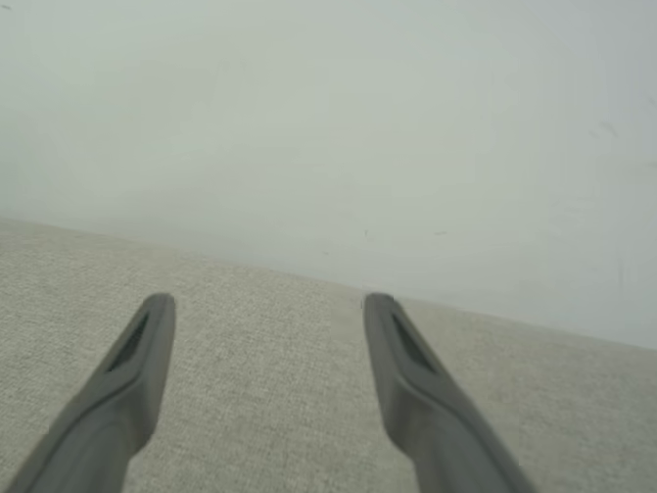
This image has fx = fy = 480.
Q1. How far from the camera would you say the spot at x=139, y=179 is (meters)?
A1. The depth is 0.536 meters.

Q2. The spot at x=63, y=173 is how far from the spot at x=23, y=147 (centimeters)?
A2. Just about 6.1 centimeters.

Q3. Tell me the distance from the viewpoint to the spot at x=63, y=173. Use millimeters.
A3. 555 millimeters, roughly.

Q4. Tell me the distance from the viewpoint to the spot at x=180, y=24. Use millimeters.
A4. It's about 462 millimeters away.

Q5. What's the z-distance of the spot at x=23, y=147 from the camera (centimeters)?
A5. It's 55.2 centimeters away.

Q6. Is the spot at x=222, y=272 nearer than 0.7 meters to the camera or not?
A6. Yes.

